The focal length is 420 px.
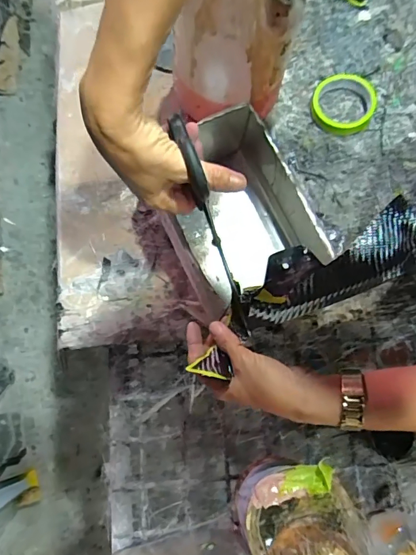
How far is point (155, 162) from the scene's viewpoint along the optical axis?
0.33 m

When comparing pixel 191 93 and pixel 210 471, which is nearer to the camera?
pixel 210 471

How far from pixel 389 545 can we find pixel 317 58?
0.70 meters

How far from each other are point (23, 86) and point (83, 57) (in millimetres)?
1055

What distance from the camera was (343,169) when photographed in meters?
0.64

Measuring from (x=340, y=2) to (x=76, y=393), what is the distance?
1149mm

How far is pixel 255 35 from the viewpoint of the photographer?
19.23 inches

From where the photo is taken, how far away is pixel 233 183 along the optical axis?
368mm

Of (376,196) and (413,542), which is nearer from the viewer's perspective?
(413,542)

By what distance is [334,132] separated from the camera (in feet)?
2.14

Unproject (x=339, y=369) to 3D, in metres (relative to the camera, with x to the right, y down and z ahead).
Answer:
(0.180, 0.127, 0.564)

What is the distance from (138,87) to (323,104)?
46.3 centimetres

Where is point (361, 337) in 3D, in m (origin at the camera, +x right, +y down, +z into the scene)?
(0.213, 0.084, 0.574)

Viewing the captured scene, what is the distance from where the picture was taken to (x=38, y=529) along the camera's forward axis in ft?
3.66

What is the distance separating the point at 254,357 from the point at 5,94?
1.58 meters

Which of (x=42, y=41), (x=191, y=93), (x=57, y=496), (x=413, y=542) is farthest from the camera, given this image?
(x=42, y=41)

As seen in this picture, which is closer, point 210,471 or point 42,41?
point 210,471

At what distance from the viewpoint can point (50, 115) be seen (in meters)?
1.59

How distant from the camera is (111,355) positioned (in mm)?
556

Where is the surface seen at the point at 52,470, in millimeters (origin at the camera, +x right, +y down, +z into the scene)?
(-462, 575, 1190)

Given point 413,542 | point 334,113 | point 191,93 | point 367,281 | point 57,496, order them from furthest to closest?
point 57,496 > point 334,113 > point 191,93 > point 413,542 > point 367,281

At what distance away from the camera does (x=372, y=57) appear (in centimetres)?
69.6

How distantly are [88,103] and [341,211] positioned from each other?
41.7 cm
